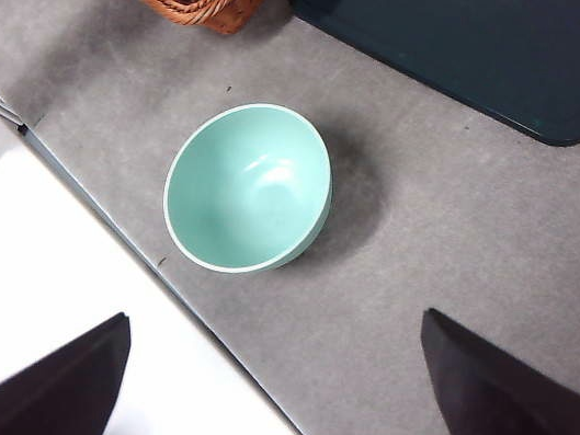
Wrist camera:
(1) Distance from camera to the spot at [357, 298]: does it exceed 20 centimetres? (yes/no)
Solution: Yes.
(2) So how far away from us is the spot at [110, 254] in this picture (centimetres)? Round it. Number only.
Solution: 41
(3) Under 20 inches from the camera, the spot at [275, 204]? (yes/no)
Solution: Yes.
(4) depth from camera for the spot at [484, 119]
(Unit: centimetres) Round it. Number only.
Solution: 34
